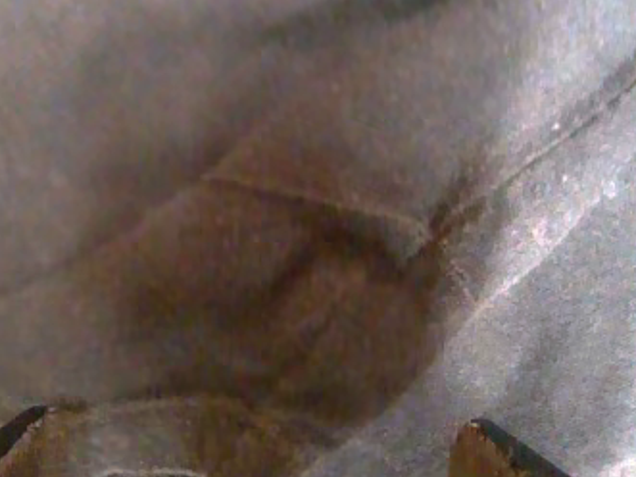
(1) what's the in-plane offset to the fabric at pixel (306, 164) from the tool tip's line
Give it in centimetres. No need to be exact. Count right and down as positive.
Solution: (1, -3)
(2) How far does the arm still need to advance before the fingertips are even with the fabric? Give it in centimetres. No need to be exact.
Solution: 3
